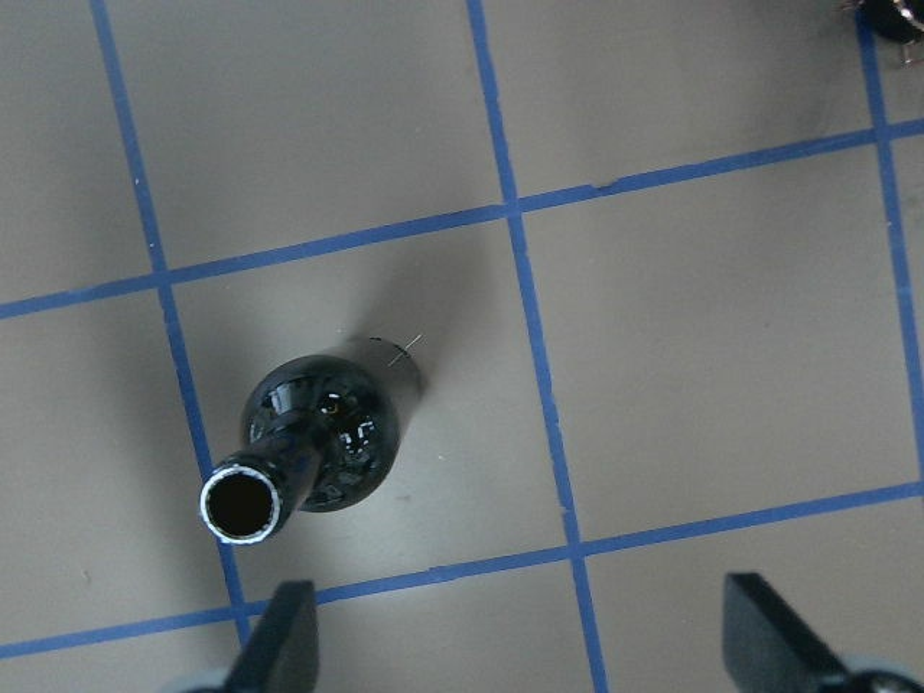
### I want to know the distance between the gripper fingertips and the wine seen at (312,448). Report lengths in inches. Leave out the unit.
4.9

